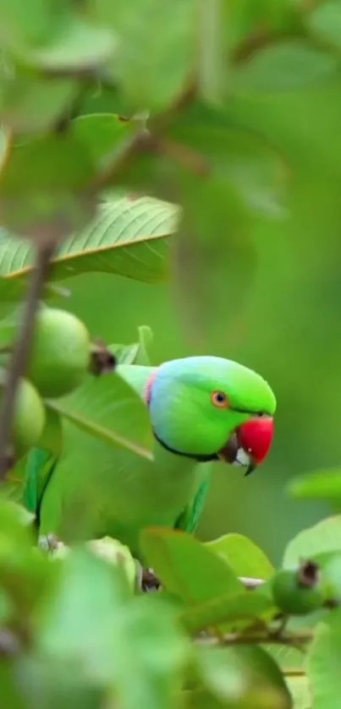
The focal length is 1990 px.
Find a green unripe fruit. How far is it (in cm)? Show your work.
Pixel: (58, 353)
Edges: (56, 396), (61, 310)
Span in pixels = sqrt((61 - 56)^2 + (396 - 310)^2) = 86 px
Actual span ≈ 3.5 cm
Distance = focal length * actual span / span in pixels = 1990 * 3.5 / 86 = 81.0 cm
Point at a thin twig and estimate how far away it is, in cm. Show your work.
Pixel: (259, 638)
Edges: (195, 640), (313, 637)
Span in pixels = sqrt((313 - 195)^2 + (640 - 637)^2) = 118 px
Actual span ≈ 4.7 cm
Distance = focal length * actual span / span in pixels = 1990 * 4.7 / 118 = 79.3 cm
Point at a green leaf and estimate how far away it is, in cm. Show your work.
Pixel: (217, 218)
Edges: (212, 348), (221, 111)
Span in pixels = sqrt((221 - 212)^2 + (348 - 111)^2) = 237 px
Actual span ≈ 8.9 cm
Distance = focal length * actual span / span in pixels = 1990 * 8.9 / 237 = 74.7 cm
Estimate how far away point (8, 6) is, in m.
0.711
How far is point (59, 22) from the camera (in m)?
0.718
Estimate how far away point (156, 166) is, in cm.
74.4
